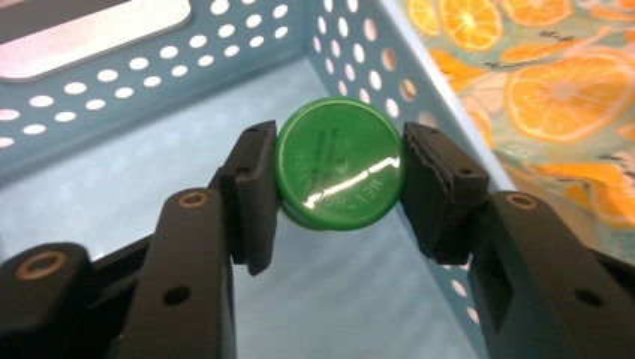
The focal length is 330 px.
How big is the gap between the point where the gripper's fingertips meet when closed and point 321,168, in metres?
0.017

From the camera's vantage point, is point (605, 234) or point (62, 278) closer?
point (62, 278)

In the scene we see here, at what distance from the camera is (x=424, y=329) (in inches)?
6.86

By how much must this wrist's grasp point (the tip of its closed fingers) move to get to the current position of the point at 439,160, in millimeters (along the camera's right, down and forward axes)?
(26, 0, -25)

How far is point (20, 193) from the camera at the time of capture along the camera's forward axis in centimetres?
16.8

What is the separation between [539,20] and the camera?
0.226 metres

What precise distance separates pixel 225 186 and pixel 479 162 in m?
0.086

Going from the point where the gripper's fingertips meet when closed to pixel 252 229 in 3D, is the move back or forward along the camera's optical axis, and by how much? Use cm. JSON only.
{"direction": "back", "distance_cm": 2.7}

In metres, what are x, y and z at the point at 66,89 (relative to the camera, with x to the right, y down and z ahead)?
(-0.112, -0.040, 0.143)

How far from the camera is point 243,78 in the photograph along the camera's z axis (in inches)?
7.66

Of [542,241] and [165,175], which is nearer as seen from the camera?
[542,241]

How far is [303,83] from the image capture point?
198 millimetres

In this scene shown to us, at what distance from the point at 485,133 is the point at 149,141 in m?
0.181

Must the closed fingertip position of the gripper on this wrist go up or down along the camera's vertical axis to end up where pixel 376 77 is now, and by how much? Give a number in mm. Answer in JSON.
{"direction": "up", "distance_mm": 41}

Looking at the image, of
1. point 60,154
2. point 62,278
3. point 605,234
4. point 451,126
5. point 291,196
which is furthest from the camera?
point 60,154

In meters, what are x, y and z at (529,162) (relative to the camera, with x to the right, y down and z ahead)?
(0.105, -0.009, 0.159)

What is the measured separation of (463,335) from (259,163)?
15.9 cm

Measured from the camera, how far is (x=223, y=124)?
0.187 meters

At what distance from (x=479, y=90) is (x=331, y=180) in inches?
4.92

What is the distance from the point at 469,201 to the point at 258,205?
2.01 inches

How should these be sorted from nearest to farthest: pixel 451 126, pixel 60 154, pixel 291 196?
pixel 291 196
pixel 451 126
pixel 60 154

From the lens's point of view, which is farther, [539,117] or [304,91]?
[304,91]

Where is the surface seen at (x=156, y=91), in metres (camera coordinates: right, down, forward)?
(-0.087, -0.047, 0.174)

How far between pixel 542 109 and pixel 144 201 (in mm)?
210

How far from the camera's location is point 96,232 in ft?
0.551

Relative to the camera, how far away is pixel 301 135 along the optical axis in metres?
0.095

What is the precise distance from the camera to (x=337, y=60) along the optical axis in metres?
0.170
